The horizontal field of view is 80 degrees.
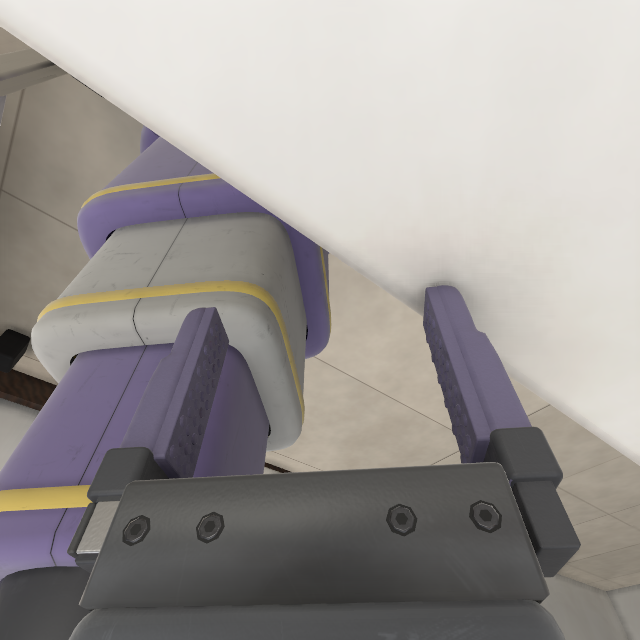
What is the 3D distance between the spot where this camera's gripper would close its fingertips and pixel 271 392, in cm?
21.3

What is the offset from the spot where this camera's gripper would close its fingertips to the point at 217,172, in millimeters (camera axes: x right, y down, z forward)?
(-28, -38, -29)

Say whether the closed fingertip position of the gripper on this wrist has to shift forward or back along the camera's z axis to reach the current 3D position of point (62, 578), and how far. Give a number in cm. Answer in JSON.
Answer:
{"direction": "forward", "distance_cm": 5.7}

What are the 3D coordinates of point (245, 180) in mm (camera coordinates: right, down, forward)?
(-20, -37, 100)

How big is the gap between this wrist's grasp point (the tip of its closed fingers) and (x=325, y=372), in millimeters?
1210

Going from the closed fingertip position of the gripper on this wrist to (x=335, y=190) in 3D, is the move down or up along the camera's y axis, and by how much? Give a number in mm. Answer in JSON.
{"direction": "up", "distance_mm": 33}

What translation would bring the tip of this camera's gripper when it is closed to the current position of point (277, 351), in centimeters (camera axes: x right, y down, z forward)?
(-3.4, 2.7, 17.3)

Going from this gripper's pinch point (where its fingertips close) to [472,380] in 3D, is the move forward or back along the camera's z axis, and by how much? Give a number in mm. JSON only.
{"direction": "back", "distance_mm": 39}

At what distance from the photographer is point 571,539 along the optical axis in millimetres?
65

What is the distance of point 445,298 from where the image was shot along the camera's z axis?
11.5cm

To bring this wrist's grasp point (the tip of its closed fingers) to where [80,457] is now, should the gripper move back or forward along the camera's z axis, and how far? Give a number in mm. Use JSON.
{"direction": "forward", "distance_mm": 94}

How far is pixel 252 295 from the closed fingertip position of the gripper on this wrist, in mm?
167

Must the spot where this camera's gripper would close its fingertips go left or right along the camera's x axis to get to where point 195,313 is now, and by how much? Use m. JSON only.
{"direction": "left", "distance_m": 0.041}

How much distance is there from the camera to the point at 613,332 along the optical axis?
5.31 inches

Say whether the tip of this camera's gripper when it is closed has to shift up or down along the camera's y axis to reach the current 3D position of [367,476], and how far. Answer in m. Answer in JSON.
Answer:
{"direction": "down", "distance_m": 0.029}

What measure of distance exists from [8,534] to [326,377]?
3.829 ft

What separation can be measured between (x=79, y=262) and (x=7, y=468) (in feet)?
3.15

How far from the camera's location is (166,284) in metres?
0.30

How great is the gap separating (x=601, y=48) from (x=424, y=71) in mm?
37

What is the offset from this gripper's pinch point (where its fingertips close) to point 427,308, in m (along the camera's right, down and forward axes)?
(0.033, -0.002, -0.012)
